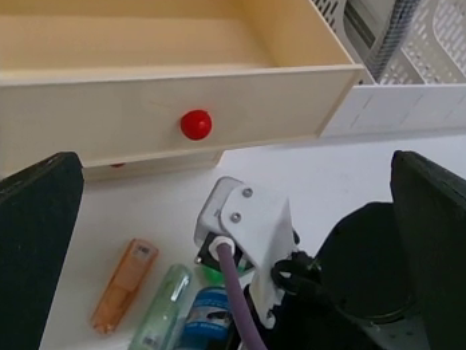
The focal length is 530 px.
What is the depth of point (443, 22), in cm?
79.6
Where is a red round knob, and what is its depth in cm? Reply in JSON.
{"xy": [197, 124], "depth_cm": 31.4}
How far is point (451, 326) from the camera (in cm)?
10.6
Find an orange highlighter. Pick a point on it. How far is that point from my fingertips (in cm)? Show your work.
Where the fingertips would meet: at (232, 162), depth: about 14.9 cm
Orange highlighter: at (139, 255), depth: about 45.0 cm
Ahead = object depth - fingertip depth = 45.0 - 14.9 = 30.1 cm
Right of the fingertips: about -9.1 cm
Down from the fingertips: about 11.3 cm
Total distance = sqrt(ahead^2 + right^2 + down^2) = sqrt(30.1^2 + (-9.1)^2 + 11.3^2) = 33.4 cm
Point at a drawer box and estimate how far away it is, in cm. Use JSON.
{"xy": [139, 0], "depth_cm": 41.3}
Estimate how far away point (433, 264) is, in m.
0.12
